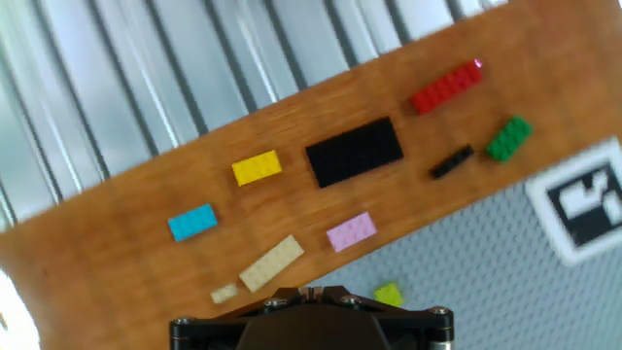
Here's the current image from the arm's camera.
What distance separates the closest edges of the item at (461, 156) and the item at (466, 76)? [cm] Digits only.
3.3
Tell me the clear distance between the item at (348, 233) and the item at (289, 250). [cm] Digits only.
2.0
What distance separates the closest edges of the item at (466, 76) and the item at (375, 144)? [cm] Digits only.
1.8
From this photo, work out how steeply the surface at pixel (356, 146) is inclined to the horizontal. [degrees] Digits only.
1
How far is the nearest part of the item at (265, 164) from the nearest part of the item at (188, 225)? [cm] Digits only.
2.7
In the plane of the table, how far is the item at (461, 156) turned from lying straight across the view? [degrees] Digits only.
35
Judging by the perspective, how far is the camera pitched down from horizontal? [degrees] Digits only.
86
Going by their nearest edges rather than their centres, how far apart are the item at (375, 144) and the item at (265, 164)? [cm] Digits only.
2.0
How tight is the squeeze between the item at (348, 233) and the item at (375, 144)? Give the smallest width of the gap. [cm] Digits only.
2.7
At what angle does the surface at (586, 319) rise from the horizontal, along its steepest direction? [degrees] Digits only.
2
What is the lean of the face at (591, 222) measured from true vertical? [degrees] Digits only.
89
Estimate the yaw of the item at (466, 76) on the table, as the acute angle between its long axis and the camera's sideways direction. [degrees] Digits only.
31
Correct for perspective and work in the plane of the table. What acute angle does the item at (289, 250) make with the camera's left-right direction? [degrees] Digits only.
39
